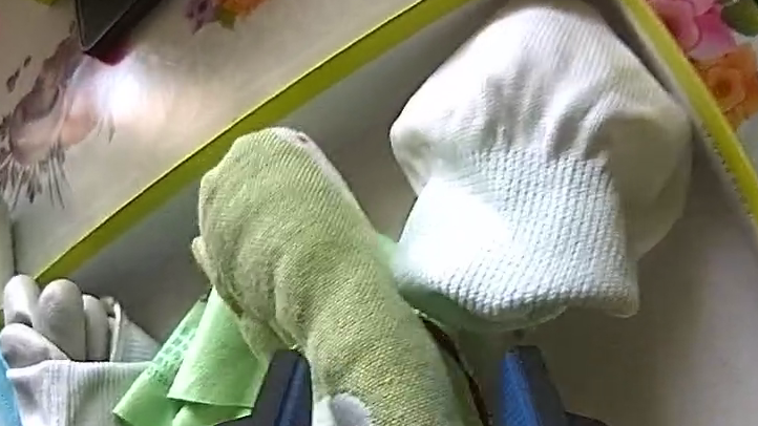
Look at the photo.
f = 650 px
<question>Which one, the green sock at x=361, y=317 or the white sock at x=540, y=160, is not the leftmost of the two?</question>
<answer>The white sock</answer>
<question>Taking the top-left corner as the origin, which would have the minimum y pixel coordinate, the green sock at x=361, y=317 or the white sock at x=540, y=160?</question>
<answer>The white sock</answer>
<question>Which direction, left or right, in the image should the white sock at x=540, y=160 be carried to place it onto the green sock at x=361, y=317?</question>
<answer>Left</answer>
